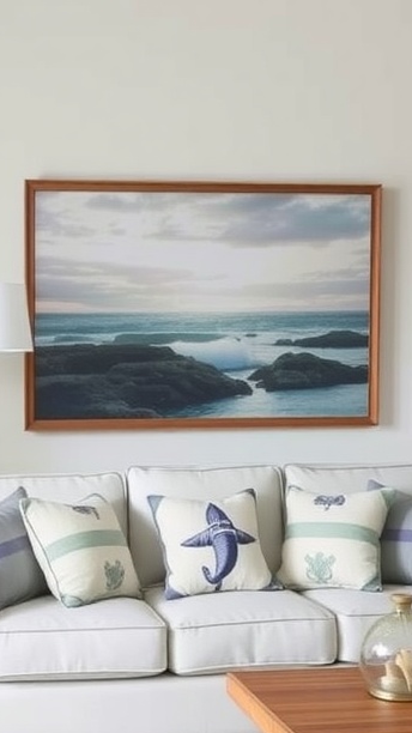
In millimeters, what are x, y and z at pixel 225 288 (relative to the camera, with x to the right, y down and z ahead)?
(77, -303, 5571)

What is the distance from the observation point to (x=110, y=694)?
4.27 metres

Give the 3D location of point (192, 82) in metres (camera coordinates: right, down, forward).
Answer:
(-0.05, -1.09, 5.54)

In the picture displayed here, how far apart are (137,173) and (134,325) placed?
0.58 m

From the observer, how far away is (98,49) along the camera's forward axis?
5479 millimetres

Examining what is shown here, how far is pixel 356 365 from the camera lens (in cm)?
565

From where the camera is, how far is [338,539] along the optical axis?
15.8 feet

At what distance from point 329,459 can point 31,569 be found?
1.54 metres

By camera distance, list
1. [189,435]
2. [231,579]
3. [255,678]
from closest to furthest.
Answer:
[255,678] → [231,579] → [189,435]

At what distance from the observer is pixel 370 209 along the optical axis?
5.66 m

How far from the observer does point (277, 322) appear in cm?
561

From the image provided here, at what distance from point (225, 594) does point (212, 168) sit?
5.82ft

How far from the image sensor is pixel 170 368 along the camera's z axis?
5.52 metres

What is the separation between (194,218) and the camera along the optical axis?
555 centimetres

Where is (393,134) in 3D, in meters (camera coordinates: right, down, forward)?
(0.74, -0.91, 5.70)

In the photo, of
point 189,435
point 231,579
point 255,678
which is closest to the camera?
point 255,678

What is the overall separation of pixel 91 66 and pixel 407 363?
5.54ft

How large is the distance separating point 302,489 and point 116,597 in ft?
2.78

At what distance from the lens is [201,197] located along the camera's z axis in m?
5.54

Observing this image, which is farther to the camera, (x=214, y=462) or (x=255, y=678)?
(x=214, y=462)

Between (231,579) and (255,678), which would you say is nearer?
(255,678)

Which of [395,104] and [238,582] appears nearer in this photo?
[238,582]

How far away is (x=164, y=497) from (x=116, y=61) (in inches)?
67.8
